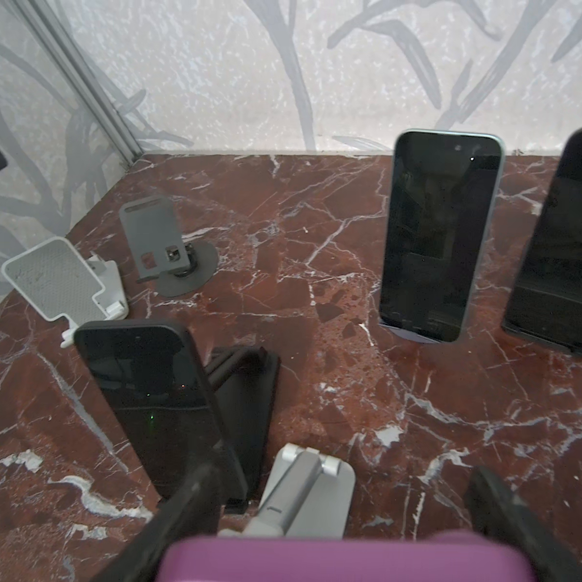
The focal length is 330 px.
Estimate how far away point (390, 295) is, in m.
0.275
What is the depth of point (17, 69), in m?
0.501
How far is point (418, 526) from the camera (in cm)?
22.9
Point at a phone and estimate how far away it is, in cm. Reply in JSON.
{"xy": [340, 557], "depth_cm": 5.8}
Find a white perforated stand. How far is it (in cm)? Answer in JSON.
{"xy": [59, 285], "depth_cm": 35.3}
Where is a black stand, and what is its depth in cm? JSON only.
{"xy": [246, 383], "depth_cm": 30.6}
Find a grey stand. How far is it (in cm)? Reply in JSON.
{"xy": [155, 236], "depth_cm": 36.5}
